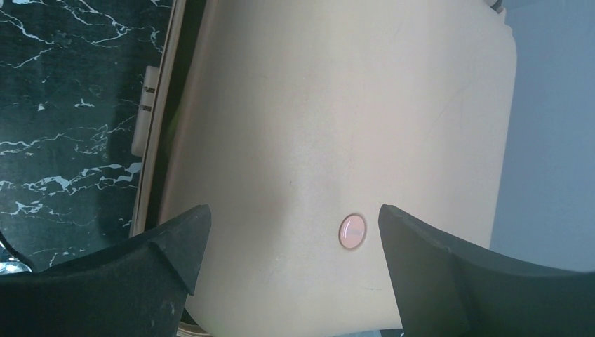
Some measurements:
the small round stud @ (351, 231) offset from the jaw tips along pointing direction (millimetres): 28
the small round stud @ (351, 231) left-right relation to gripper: right
